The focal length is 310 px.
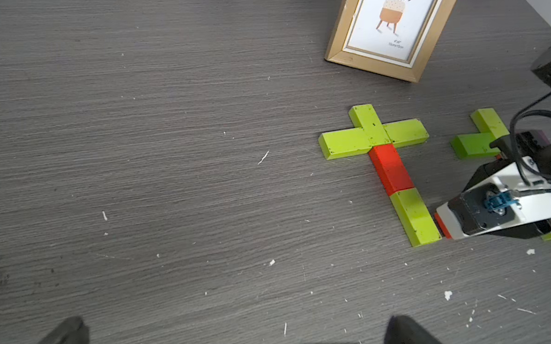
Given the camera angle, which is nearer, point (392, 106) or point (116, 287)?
point (116, 287)

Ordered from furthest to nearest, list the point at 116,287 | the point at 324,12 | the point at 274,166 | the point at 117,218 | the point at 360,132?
the point at 324,12, the point at 360,132, the point at 274,166, the point at 117,218, the point at 116,287

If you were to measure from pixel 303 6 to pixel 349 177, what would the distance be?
311 mm

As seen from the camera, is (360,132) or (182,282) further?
(360,132)

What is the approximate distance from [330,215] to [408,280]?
10.0 cm

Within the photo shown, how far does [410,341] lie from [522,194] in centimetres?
25.8

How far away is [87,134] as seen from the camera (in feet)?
1.08

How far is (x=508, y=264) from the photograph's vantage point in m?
0.40

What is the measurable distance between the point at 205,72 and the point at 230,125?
89 millimetres

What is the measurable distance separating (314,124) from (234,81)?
0.399 ft

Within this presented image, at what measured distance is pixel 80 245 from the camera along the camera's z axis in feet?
0.91

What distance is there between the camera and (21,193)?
28.3 centimetres

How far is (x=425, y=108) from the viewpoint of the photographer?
48.7cm

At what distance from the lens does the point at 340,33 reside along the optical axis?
0.44 metres

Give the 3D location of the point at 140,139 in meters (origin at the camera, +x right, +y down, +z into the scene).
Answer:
(-0.159, -0.036, 0.345)

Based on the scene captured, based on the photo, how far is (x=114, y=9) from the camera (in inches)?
16.99

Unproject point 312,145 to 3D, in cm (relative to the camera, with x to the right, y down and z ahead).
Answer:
(4.5, -3.2, 40.5)

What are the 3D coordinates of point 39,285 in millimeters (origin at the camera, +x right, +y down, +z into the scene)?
(-213, 96, 255)

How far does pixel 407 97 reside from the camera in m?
0.49

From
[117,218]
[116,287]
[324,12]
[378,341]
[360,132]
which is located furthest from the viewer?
[324,12]

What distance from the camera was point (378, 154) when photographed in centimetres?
40.5

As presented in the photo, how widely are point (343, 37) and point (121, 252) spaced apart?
1.257 feet

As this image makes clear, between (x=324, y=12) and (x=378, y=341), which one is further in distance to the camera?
(x=324, y=12)
